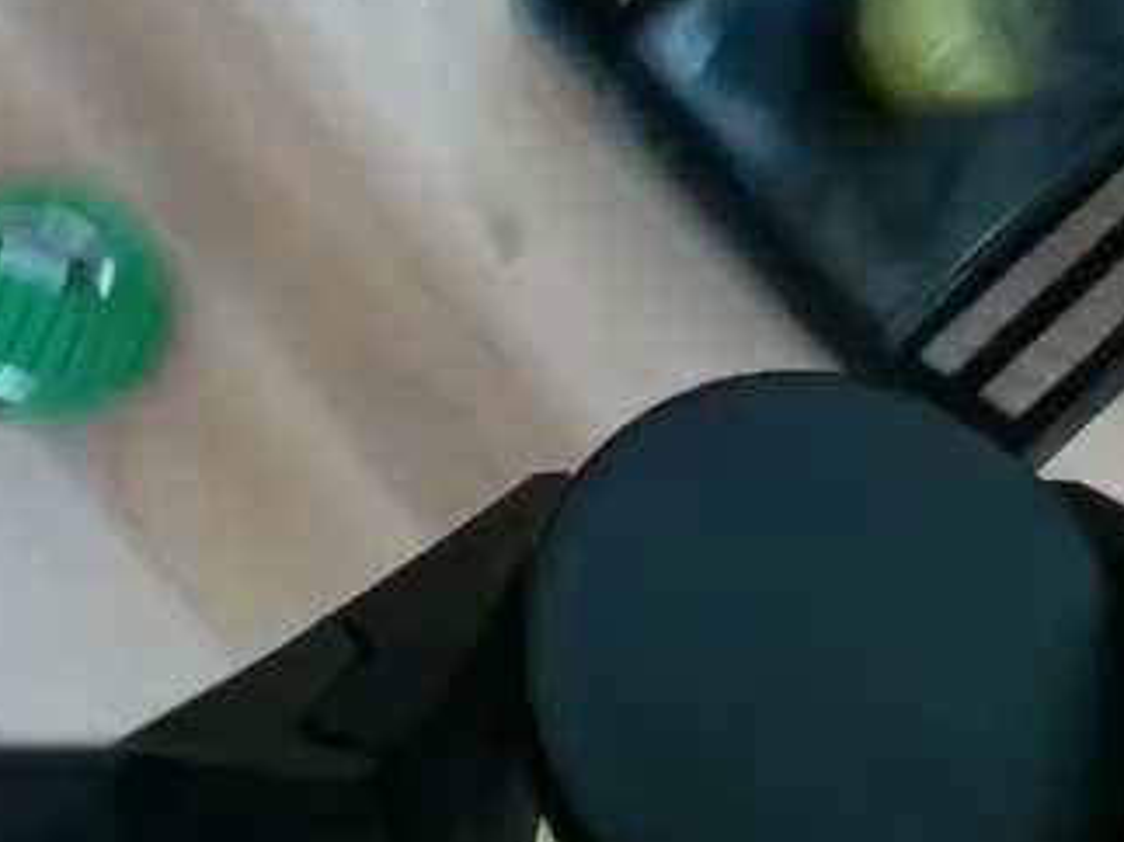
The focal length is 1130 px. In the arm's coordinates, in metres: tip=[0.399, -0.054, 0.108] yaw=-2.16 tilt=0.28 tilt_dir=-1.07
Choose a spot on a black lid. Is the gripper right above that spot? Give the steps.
Black lid: pixel (833, 781)
Where the gripper would land: (809, 525)
Error right in the image ≈ -0.006 m, ignoring height (the point only appears right of the landing spot because of the viewpoint)
Error up in the image ≈ -0.007 m
Image right, in the arm's axes = (cos(yaw), sin(yaw)) = (cos(-2.16), sin(-2.16)) = (-0.556, -0.831)
Image up, in the arm's axes = (-sin(yaw), cos(yaw)) = (0.831, -0.556)
Move = error right * image right + error up * image up = -0.006 * (-0.556, -0.831) + (-0.007) * (0.831, -0.556) = (-0.002, 0.009) m
Goal = tip + move = (0.399, -0.054) + (-0.002, 0.009) = (0.397, -0.045) m
Length of the move = sqrt((-0.002)^2 + 0.009^2) = 0.009 m
Lined up (within 0.02 m)? 0.009 < 0.02, so yes
